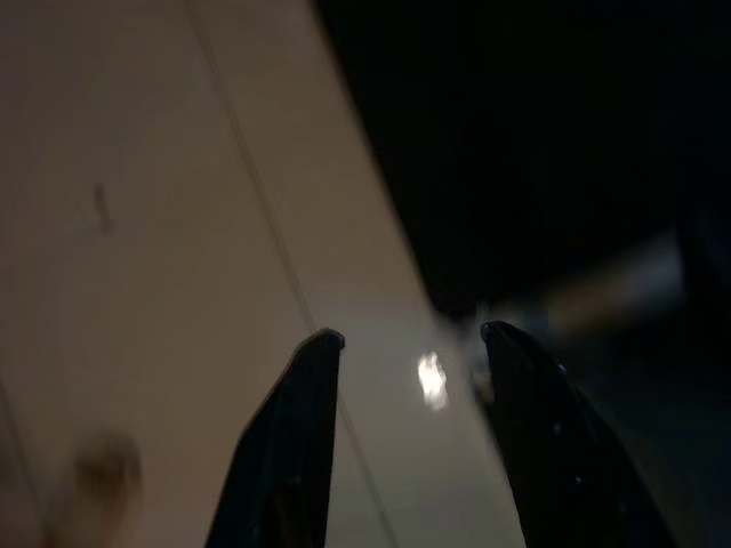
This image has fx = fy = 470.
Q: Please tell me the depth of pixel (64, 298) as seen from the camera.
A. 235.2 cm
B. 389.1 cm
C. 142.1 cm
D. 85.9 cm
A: D.
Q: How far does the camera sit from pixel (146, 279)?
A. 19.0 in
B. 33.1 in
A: B.
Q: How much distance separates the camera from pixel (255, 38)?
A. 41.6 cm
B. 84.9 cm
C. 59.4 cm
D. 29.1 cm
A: B.
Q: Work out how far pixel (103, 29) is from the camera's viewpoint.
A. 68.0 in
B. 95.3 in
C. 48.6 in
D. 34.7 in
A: D.
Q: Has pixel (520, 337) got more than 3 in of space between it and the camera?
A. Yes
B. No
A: A.
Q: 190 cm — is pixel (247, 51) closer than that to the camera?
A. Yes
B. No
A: A.
